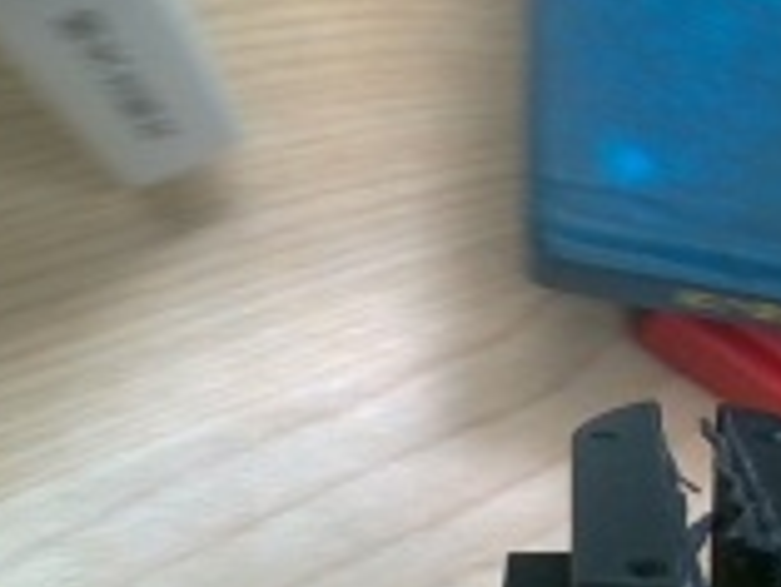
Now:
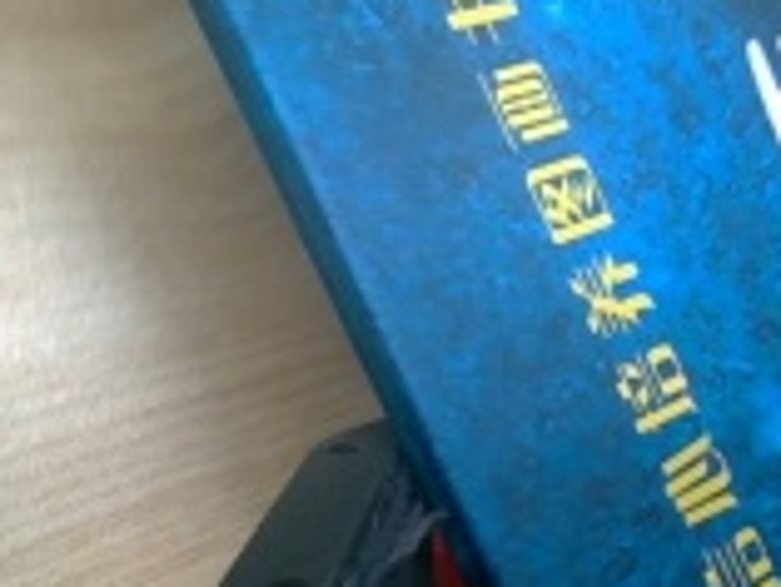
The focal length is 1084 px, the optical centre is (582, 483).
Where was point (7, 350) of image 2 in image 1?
[354, 132]
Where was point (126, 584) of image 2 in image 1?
[446, 297]
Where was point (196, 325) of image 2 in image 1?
[484, 125]
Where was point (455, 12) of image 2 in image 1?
out of view
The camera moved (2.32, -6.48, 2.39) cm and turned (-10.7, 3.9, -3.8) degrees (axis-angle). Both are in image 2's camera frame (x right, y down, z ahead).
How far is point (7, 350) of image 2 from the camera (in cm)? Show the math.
In image 1: (354, 132)
Lens distortion: small
With the camera's turn undone = (354, 132) rotated by (10.7, -3.9, 3.8) degrees = (286, -137)
Parallax in y = -137 - 350 = -487 px
Pixels from centre = -137 - 483 = -620 px
Depth = (focal length * move down - pixels from centre * move ahead) / parallax = (1084 * (-6.48) - (-620) * 2.39) / (-487) = (-7024.32 - (-1481.8)) / (-487) = -5542.52 / (-487) = 11.4 cm
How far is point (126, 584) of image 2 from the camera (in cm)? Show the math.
In image 1: (446, 297)
Lens distortion: small
With the camera's turn undone = (446, 297) rotated by (10.7, -3.9, 3.8) degrees = (381, 64)
Parallax in y = 64 - 584 = -520 px
Pixels from centre = 64 - 483 = -419 px
Depth = (focal length * move down - pixels from centre * move ahead) / parallax = (1084 * (-6.48) - (-419) * 2.39) / (-520) = (-7024.32 - (-1001.41)) / (-520) = -6022.91 / (-520) = 11.6 cm
